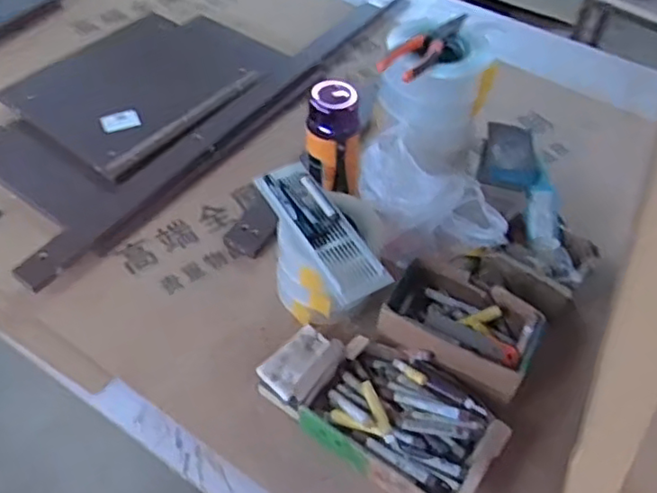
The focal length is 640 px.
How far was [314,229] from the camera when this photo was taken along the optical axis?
85.7 cm

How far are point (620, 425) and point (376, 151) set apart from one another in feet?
2.036

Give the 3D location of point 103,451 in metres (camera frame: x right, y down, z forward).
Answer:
(-0.460, 0.418, 1.321)

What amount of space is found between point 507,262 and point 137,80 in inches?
29.67

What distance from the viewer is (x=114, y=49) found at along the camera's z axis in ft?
4.057

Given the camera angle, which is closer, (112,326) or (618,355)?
(112,326)

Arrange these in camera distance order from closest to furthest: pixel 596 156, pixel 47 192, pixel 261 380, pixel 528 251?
1. pixel 261 380
2. pixel 528 251
3. pixel 47 192
4. pixel 596 156

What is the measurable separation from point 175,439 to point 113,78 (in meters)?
0.698

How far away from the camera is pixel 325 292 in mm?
842

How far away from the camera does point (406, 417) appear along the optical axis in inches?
30.53

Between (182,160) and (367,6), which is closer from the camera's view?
(182,160)

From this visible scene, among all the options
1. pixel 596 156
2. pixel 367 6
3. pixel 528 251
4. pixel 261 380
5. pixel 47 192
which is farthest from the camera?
pixel 367 6

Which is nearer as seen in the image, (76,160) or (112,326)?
(112,326)

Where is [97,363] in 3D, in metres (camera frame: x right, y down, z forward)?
(-0.311, 0.157, 0.862)

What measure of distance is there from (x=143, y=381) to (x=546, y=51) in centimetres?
120.7

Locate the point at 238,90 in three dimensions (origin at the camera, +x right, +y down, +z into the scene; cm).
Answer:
(-17.1, -29.6, 118.9)

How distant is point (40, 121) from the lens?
112.0 cm

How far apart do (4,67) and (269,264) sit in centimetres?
70.5

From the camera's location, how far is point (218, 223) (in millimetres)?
1034

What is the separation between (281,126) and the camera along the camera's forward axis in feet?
3.726

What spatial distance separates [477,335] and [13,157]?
0.820m

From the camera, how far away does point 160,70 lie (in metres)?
1.220

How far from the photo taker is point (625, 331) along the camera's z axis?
3.309ft
